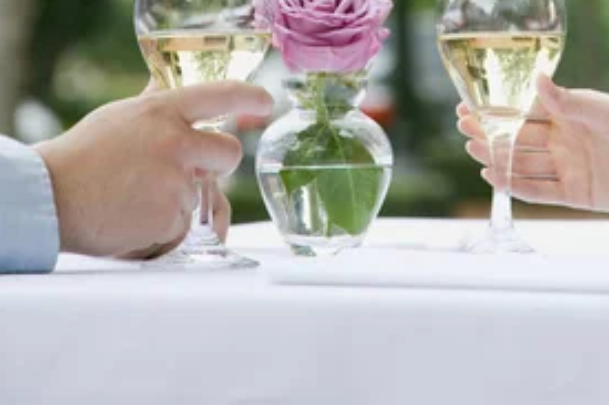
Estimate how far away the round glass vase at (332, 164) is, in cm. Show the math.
Endpoints: (323, 72), (323, 254)
True size ≈ 11.1 cm
Size in pixels = 254 - 72 = 182 px
Focal length ≈ 3170 px
Depth = focal length * true size / size in pixels = 3170 * 11.1 / 182 = 193.3 cm
